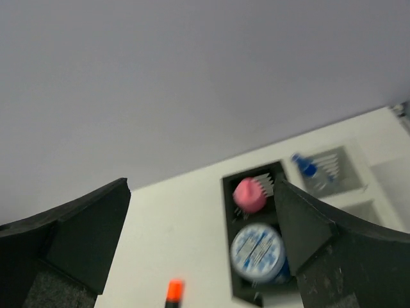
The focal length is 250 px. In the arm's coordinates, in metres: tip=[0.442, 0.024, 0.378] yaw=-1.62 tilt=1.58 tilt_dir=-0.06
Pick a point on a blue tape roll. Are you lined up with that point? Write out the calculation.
Blue tape roll: at (258, 252)
Spot straight below the gripper: (307, 297)
Error right in the picture ≈ -0.023 m
Error up in the picture ≈ 0.024 m
Picture right, in the arm's axes = (cos(yaw), sin(yaw)) = (cos(-1.62), sin(-1.62)) = (-0.049, -0.999)
Picture up, in the arm's axes = (-sin(yaw), cos(yaw)) = (0.999, -0.049)
Move = error right * picture right + error up * picture up = -0.023 * (-0.049, -0.999) + 0.024 * (0.999, -0.049) = (0.025, 0.022) m
New position = tip + move = (0.442, 0.024) + (0.025, 0.022) = (0.467, 0.046) m
Distance to move = sqrt(0.025^2 + 0.022^2) = 0.033 m
Lined up (within 0.02 m)? 0.033 >= 0.02, so no
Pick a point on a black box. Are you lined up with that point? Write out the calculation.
Black box: at (235, 222)
Spot straight below the gripper: (307, 297)
Error right in the picture ≈ -0.063 m
Error up in the picture ≈ 0.084 m
Picture right, in the arm's axes = (cos(yaw), sin(yaw)) = (cos(-1.62), sin(-1.62)) = (-0.049, -0.999)
Picture up, in the arm's axes = (-sin(yaw), cos(yaw)) = (0.999, -0.049)
Move = error right * picture right + error up * picture up = -0.063 * (-0.049, -0.999) + 0.084 * (0.999, -0.049) = (0.087, 0.059) m
New position = tip + move = (0.442, 0.024) + (0.087, 0.059) = (0.529, 0.083) m
Distance to move = sqrt(0.087^2 + 0.059^2) = 0.105 m
Lined up (within 0.02 m)? 0.105 >= 0.02, so no
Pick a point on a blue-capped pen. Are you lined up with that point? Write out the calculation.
Blue-capped pen: at (306, 168)
Spot straight below the gripper: (307, 297)
Error right in the picture ≈ 0.057 m
Error up in the picture ≈ 0.148 m
Picture right, in the arm's axes = (cos(yaw), sin(yaw)) = (cos(-1.62), sin(-1.62)) = (-0.049, -0.999)
Picture up, in the arm's axes = (-sin(yaw), cos(yaw)) = (0.999, -0.049)
Move = error right * picture right + error up * picture up = 0.057 * (-0.049, -0.999) + 0.148 * (0.999, -0.049) = (0.145, -0.064) m
New position = tip + move = (0.442, 0.024) + (0.145, -0.064) = (0.587, -0.040) m
Distance to move = sqrt(0.145^2 + (-0.064)^2) = 0.158 m
Lined up (within 0.02 m)? 0.158 >= 0.02, so no
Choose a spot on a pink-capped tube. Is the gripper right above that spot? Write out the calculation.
Pink-capped tube: at (249, 195)
Spot straight below the gripper: (307, 297)
Error right in the picture ≈ -0.029 m
Error up in the picture ≈ 0.110 m
Picture right, in the arm's axes = (cos(yaw), sin(yaw)) = (cos(-1.62), sin(-1.62)) = (-0.049, -0.999)
Picture up, in the arm's axes = (-sin(yaw), cos(yaw)) = (0.999, -0.049)
Move = error right * picture right + error up * picture up = -0.029 * (-0.049, -0.999) + 0.110 * (0.999, -0.049) = (0.111, 0.024) m
New position = tip + move = (0.442, 0.024) + (0.111, 0.024) = (0.553, 0.048) m
Distance to move = sqrt(0.111^2 + 0.024^2) = 0.114 m
Lined up (within 0.02 m)? 0.114 >= 0.02, so no
